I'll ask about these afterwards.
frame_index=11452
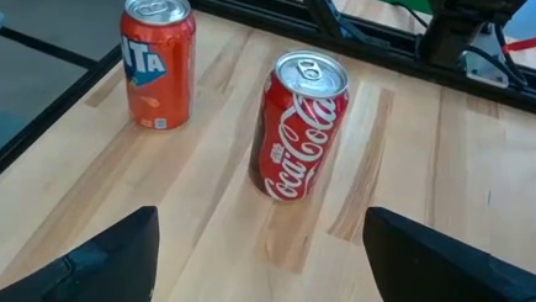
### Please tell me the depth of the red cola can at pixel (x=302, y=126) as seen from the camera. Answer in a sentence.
The z-distance from the camera to the red cola can at pixel (x=302, y=126) is 0.295m.

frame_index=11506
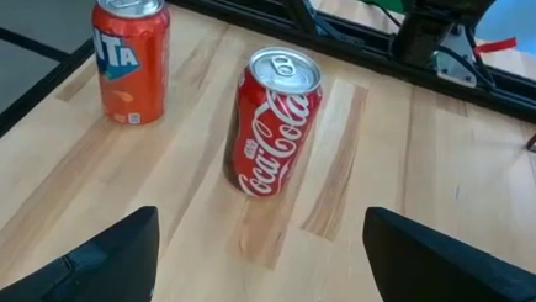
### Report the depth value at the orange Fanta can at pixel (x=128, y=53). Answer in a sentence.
The camera is separated from the orange Fanta can at pixel (x=128, y=53) by 0.325m.

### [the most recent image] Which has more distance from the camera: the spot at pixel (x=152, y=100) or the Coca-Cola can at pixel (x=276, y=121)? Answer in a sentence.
Seen from the camera, of the Coca-Cola can at pixel (x=276, y=121) and the spot at pixel (x=152, y=100) the further one is the spot at pixel (x=152, y=100).

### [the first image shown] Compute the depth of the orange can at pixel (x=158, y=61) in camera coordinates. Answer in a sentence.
The picture puts the orange can at pixel (x=158, y=61) at a depth of 0.335m.

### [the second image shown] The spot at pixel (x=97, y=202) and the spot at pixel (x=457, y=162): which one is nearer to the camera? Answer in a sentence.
Of the spot at pixel (x=97, y=202) and the spot at pixel (x=457, y=162), nearest the camera position is the spot at pixel (x=97, y=202).

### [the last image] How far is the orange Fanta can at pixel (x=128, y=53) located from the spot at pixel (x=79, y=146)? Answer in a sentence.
The distance separating the orange Fanta can at pixel (x=128, y=53) and the spot at pixel (x=79, y=146) is roughly 0.105m.

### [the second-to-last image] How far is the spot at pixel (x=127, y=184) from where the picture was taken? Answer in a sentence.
Seen from the camera, the spot at pixel (x=127, y=184) lies at a depth of 0.353m.

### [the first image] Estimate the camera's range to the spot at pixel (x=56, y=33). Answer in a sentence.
The spot at pixel (x=56, y=33) sits 1.936m from the camera.

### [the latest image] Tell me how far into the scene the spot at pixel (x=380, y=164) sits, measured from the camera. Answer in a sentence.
The spot at pixel (x=380, y=164) sits 0.431m from the camera.

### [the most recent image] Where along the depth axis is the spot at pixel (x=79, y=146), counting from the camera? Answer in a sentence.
The distance between the lens and the spot at pixel (x=79, y=146) is 0.364m.

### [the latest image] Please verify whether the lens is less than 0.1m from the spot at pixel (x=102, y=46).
No.

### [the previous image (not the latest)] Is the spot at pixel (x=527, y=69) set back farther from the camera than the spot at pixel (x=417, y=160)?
Yes.

